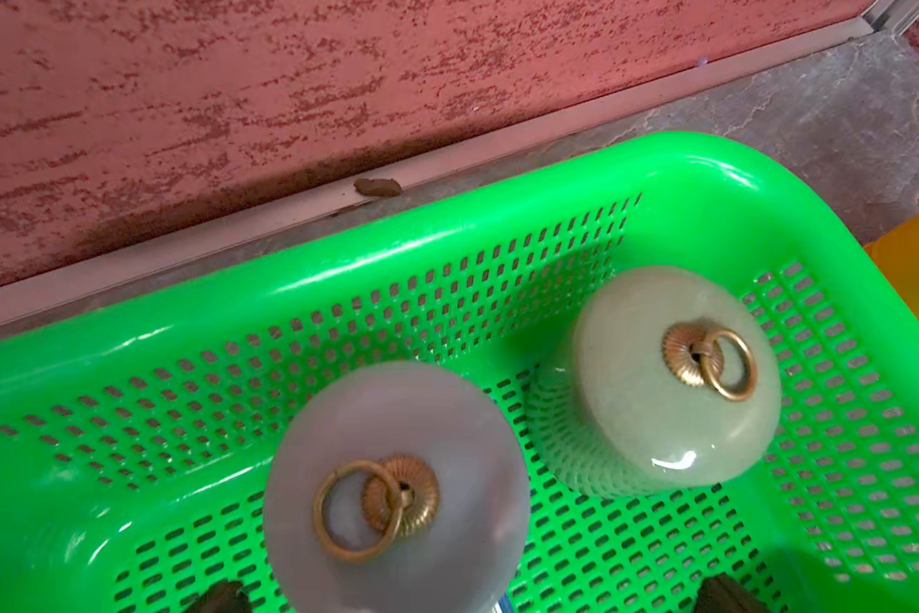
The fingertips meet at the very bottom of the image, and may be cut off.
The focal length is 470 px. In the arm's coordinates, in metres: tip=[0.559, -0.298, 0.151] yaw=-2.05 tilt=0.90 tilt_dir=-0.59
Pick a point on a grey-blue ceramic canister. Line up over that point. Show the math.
Grey-blue ceramic canister: pixel (398, 507)
Going straight down, the gripper lands at: (452, 590)
Offset right in the image: about -0.016 m
Offset up in the image: about 0.020 m
Image right, in the arm's axes = (cos(yaw), sin(yaw)) = (cos(-2.05), sin(-2.05)) = (-0.461, -0.887)
Image up, in the arm's axes = (-sin(yaw), cos(yaw)) = (0.887, -0.461)
Move = offset right * image right + offset up * image up = -0.016 * (-0.461, -0.887) + 0.020 * (0.887, -0.461) = (0.025, 0.005) m
Target = tip + move = (0.559, -0.298) + (0.025, 0.005) = (0.584, -0.293) m
Length of the move = sqrt(0.025^2 + 0.005^2) = 0.025 m
Lined up before moving (within 0.02 m)? 0.025 >= 0.02, so no
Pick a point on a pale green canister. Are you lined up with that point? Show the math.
Pale green canister: pixel (666, 370)
Going straight down, the gripper lands at: (452, 590)
Offset right in the image: about 0.073 m
Offset up in the image: about 0.063 m
Image right, in the arm's axes = (cos(yaw), sin(yaw)) = (cos(-2.05), sin(-2.05)) = (-0.461, -0.887)
Image up, in the arm's axes = (-sin(yaw), cos(yaw)) = (0.887, -0.461)
Move = offset right * image right + offset up * image up = 0.073 * (-0.461, -0.887) + 0.063 * (0.887, -0.461) = (0.022, -0.094) m
Target = tip + move = (0.559, -0.298) + (0.022, -0.094) = (0.581, -0.392) m
Length of the move = sqrt(0.022^2 + (-0.094)^2) = 0.097 m
Lined up (within 0.02 m)? 0.097 >= 0.02, so no
